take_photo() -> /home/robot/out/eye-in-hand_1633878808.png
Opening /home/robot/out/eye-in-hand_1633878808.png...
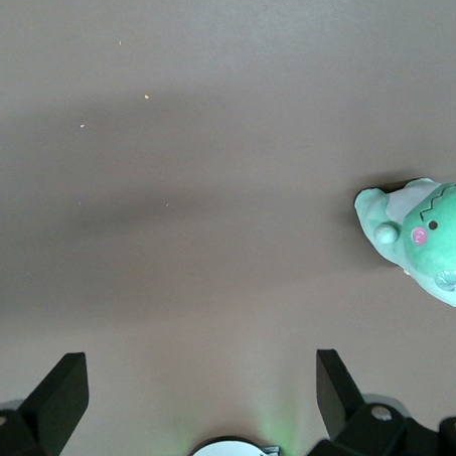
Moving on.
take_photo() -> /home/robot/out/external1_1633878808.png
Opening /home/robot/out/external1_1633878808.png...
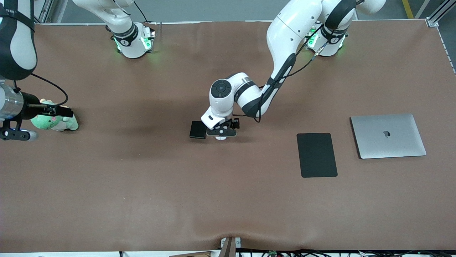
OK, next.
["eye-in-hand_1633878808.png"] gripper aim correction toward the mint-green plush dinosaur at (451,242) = 21.5 centimeters right and 1.4 centimeters up
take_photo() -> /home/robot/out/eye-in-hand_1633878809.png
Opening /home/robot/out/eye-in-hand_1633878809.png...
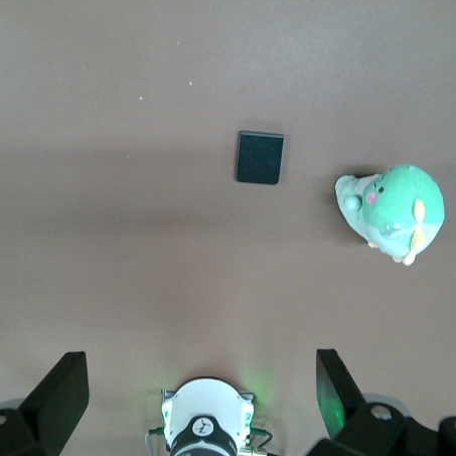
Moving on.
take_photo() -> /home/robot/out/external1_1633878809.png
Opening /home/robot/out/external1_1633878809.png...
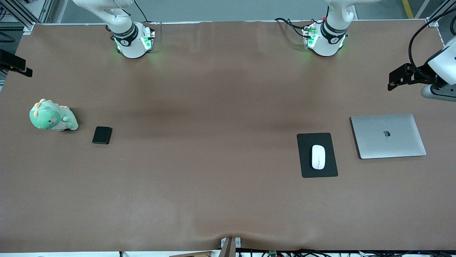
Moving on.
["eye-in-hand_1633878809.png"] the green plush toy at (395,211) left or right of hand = Right
